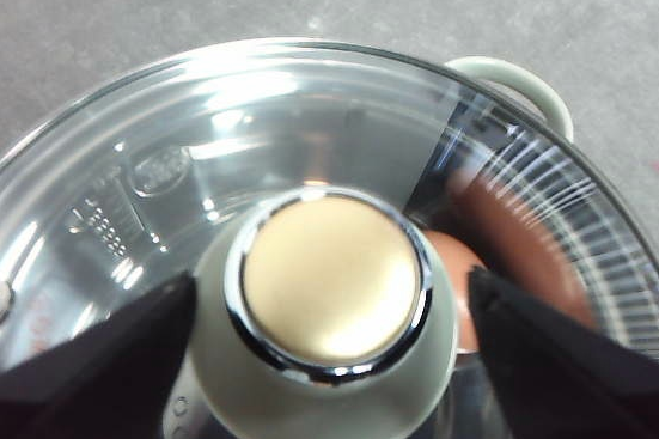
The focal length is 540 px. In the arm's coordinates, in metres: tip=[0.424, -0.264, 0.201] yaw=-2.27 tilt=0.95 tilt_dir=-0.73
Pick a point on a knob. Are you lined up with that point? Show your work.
Knob: at (331, 278)
Spot straight below the gripper: (331, 286)
Offset right in the image ≈ 0.000 m
Offset up in the image ≈ -0.004 m
Image right, in the arm's axes = (cos(yaw), sin(yaw)) = (cos(-2.27), sin(-2.27)) = (-0.644, -0.765)
Image up, in the arm's axes = (-sin(yaw), cos(yaw)) = (0.765, -0.644)
Move = offset right × image right + offset up × image up = 0.000 × (-0.644, -0.765) + (-0.004) × (0.765, -0.644) = (-0.003, 0.003) m
Target = tip + move = (0.424, -0.264) + (-0.003, 0.003) = (0.421, -0.261) m
Length of the move = √((-0.003)² + 0.003²) = 0.004 m
Lined up (within 0.02 m)? 0.004 < 0.02, so yes
